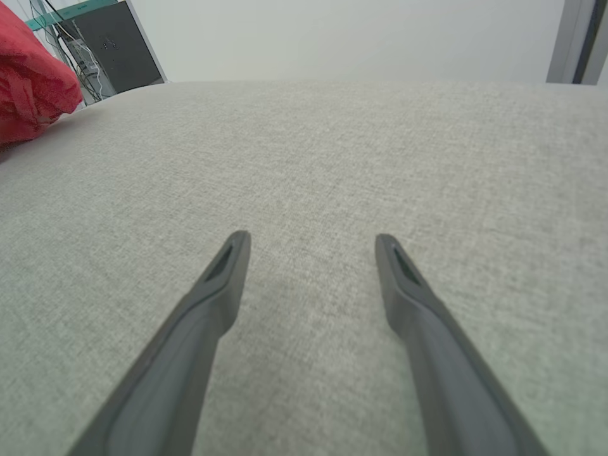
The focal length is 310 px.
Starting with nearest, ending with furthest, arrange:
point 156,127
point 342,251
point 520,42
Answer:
point 342,251
point 156,127
point 520,42

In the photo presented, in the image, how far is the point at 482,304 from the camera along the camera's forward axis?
9.1 centimetres

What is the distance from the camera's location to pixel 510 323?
8.4 cm

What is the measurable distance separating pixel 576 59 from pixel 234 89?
18.27 inches

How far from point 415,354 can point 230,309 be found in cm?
4.9

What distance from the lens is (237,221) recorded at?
145mm

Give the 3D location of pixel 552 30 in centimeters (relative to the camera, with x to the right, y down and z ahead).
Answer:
(33.5, -26.7, 38.6)

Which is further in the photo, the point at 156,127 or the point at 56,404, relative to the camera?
the point at 156,127

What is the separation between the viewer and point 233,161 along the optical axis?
191 mm

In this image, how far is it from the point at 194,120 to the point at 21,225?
0.141 meters

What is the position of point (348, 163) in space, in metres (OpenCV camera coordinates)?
(0.024, -0.034, 0.163)

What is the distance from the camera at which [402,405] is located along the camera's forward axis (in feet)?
0.252

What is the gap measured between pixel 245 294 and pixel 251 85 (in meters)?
0.263

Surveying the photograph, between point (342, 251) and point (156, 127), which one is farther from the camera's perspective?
point (156, 127)

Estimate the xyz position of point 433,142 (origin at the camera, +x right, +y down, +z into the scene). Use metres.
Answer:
(0.069, -0.046, 0.162)

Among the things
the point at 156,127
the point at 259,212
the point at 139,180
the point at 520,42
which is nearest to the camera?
the point at 259,212

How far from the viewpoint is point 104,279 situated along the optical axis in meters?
0.138

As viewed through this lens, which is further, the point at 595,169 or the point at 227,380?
the point at 595,169

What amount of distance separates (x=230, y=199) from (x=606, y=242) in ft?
0.504

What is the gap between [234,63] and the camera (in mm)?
759

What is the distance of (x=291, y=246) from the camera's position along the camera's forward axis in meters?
0.127

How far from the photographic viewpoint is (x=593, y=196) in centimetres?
11.1

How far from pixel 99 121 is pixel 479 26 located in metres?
0.518
